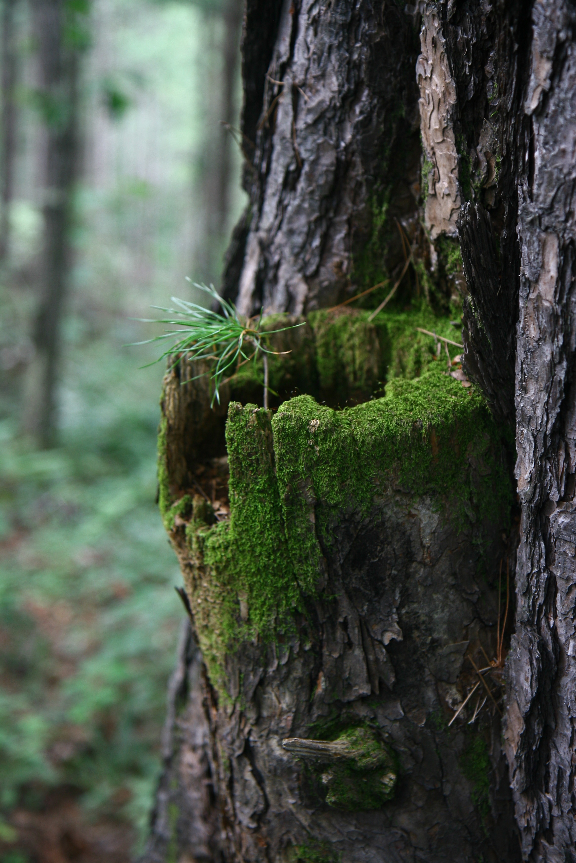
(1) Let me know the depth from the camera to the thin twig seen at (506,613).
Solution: 0.37 m
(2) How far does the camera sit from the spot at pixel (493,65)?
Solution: 0.33 m
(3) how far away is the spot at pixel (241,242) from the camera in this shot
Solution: 0.52 m
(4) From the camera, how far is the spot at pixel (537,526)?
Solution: 0.33 m
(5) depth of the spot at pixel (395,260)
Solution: 0.45 m
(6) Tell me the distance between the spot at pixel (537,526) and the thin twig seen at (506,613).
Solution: 0.07 m
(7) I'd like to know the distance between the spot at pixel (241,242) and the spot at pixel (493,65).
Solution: 0.25 m
